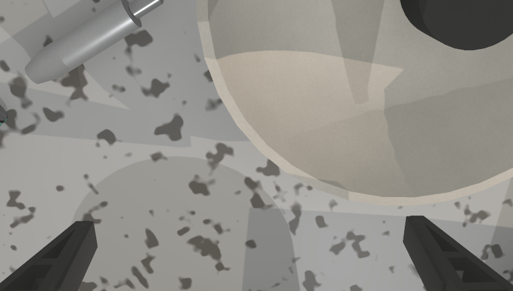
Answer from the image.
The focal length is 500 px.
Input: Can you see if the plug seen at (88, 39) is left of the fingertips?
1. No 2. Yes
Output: 2
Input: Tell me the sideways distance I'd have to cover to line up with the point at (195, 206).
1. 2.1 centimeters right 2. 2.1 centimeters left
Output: 2
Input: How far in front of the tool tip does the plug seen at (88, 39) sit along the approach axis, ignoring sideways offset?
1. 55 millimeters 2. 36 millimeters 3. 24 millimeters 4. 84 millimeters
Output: 2
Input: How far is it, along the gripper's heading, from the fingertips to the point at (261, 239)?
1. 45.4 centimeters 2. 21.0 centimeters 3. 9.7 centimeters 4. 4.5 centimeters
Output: 4
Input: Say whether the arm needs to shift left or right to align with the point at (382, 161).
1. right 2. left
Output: 1
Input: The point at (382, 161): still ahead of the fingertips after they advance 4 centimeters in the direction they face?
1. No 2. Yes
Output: 1
